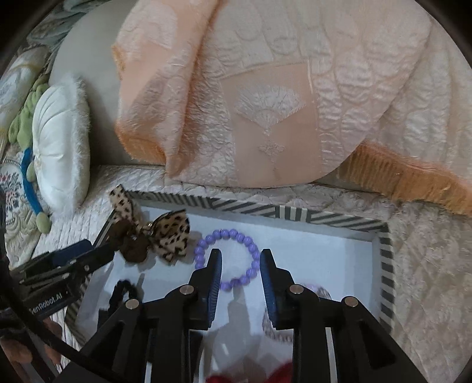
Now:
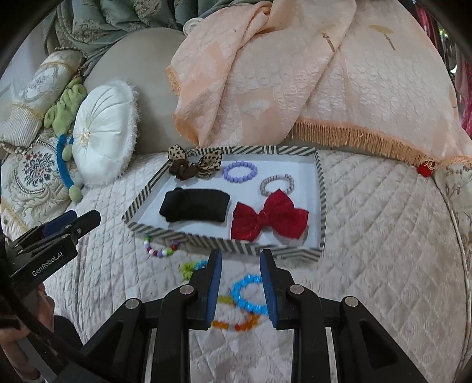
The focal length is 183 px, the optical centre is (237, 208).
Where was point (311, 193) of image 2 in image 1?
hidden
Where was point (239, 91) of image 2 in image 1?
[227, 70]
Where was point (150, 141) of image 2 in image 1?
[115, 150]
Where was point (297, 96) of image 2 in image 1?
[372, 94]
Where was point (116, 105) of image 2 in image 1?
[58, 116]
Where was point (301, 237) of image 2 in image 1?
out of view
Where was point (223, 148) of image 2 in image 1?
[195, 197]
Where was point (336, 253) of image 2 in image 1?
out of view
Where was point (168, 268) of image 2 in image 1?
out of view
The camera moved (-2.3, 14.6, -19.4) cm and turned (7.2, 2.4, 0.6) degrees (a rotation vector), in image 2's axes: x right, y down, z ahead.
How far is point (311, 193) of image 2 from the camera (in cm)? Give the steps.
Match in image 1: hidden, so can't triangulate
Estimated depth ≈ 29.1 cm
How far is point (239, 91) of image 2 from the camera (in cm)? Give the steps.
Match in image 1: (227, 70)
Lens distortion: too large to triangulate
Estimated depth ≈ 35.4 cm
